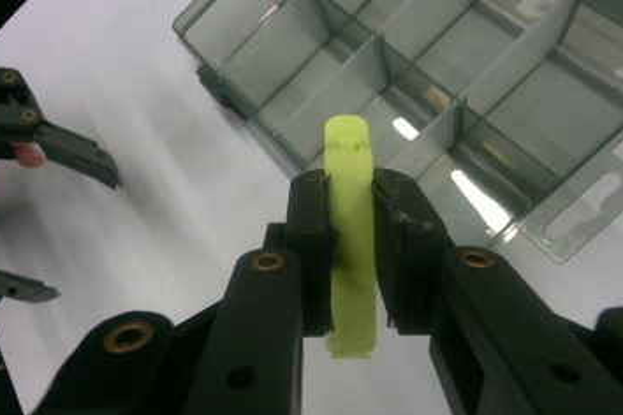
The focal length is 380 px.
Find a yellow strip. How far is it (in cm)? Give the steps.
Location: (349, 160)
Edges: (349, 116), (351, 355)
Span in pixels = √((351 - 349)² + (355 - 116)²) = 239 px
Physical span ≈ 6.1 cm
Distance from the camera = focal length · physical span / span in pixels = 380 · 6.1 / 239 = 9.7 cm
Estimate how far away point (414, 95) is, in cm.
19.1
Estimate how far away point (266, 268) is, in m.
0.069
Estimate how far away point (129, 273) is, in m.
0.234
